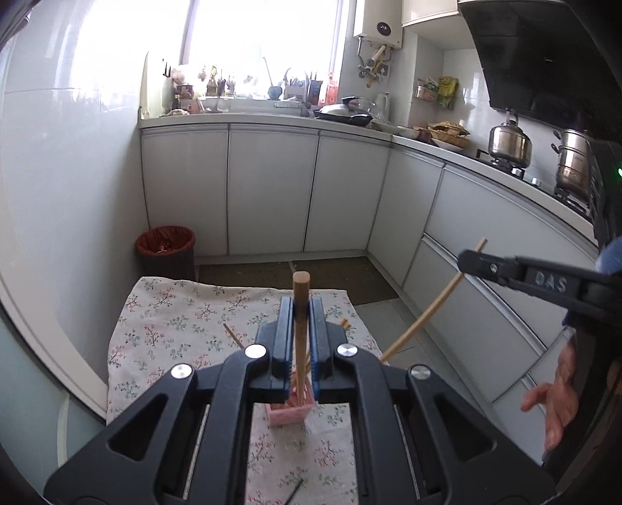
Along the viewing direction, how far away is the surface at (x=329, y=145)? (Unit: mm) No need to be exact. 1033mm
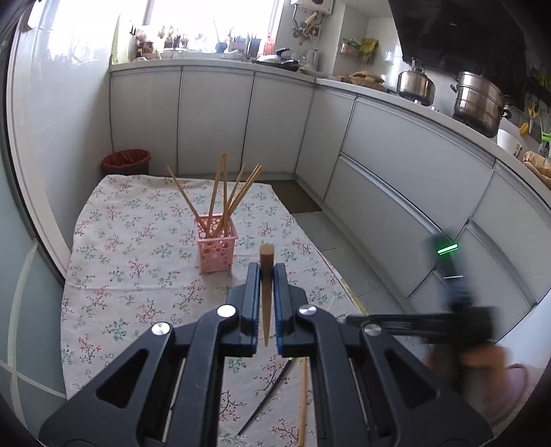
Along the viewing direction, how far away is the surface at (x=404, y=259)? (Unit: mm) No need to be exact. 732mm
